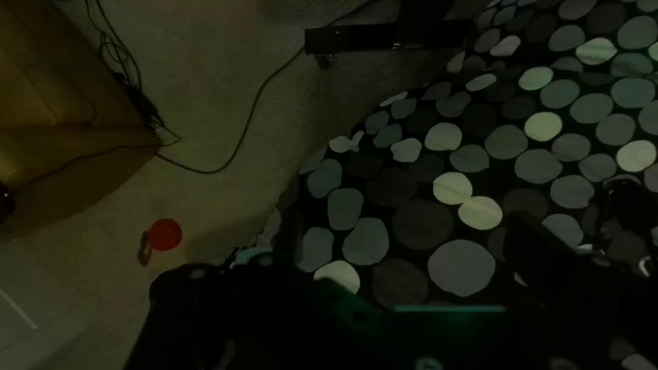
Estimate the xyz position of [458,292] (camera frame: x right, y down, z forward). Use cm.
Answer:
(17.7, 14.8, 52.6)

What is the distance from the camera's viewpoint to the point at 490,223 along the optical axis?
20.27 inches

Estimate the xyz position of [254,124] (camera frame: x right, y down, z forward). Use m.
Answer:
(-0.274, -0.220, 1.336)

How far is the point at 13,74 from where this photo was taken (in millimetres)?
941

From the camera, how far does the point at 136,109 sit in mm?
1350

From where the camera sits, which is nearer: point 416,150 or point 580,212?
point 580,212

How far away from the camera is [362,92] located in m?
1.266

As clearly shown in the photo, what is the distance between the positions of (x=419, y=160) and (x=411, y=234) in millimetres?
120

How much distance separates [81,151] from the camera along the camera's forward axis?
38.26 inches

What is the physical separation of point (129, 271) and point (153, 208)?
11.50 inches

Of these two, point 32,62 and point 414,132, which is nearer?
point 414,132

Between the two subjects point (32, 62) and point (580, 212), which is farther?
point (32, 62)

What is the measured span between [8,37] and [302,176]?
891 millimetres

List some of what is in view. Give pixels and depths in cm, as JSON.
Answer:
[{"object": "red ball", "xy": [165, 235], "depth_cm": 143.8}]

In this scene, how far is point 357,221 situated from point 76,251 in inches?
56.67

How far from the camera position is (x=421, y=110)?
2.097ft

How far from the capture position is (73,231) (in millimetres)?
1531

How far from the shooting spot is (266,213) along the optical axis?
137.7 cm
